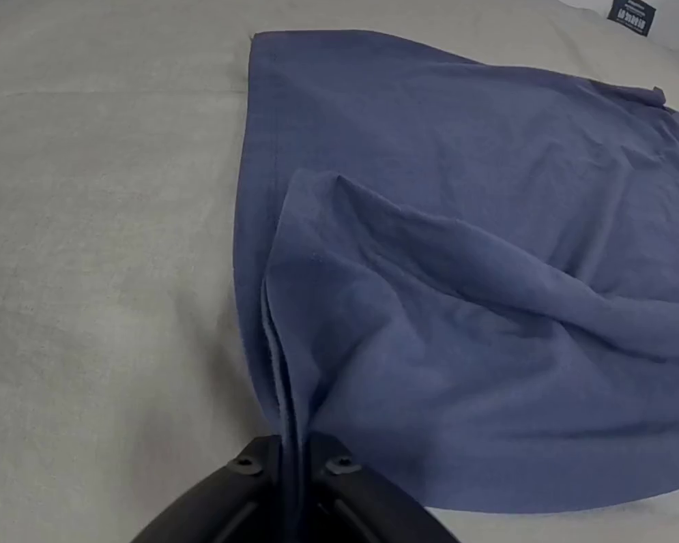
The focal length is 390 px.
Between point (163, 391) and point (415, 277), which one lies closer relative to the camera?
point (163, 391)

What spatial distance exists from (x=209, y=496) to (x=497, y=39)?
506mm

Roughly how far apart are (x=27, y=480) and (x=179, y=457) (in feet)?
0.213

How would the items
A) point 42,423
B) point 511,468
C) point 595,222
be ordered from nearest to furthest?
point 42,423
point 511,468
point 595,222

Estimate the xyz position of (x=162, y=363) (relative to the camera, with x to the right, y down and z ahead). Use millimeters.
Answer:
(-68, 37, 139)

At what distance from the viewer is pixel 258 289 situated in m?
0.160

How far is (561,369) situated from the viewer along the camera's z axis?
158 mm

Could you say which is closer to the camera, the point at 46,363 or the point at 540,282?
the point at 46,363

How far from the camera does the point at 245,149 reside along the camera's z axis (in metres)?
0.209

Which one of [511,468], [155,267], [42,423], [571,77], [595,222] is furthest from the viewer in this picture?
[571,77]

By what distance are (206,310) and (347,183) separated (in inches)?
3.68

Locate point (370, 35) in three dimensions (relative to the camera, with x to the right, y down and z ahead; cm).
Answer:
(3.3, -20.7, 30.4)

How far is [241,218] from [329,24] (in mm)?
271

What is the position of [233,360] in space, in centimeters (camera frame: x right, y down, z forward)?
(-4.1, 3.5, 14.5)

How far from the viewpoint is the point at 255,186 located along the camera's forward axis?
193mm

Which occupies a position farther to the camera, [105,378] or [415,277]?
[415,277]

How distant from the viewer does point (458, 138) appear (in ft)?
0.784

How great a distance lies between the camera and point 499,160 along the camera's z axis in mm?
234

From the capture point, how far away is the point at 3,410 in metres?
0.112

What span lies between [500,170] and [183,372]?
21.1cm

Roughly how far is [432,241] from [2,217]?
23.4 centimetres

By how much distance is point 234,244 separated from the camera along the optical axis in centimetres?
17.3

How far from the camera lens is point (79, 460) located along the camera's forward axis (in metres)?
0.111
